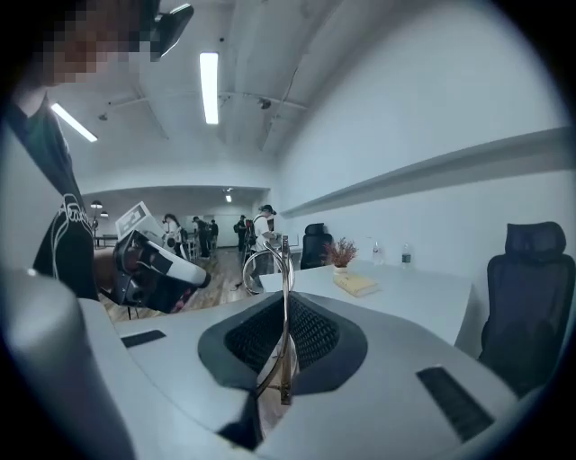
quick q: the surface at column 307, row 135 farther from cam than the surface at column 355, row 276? yes
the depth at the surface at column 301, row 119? approximately 6.5 ft
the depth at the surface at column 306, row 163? approximately 6.4 ft
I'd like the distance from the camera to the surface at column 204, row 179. approximately 8.6 ft
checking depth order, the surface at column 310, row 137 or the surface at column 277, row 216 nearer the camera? the surface at column 310, row 137
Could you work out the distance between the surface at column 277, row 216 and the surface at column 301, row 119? approximately 7.0 ft
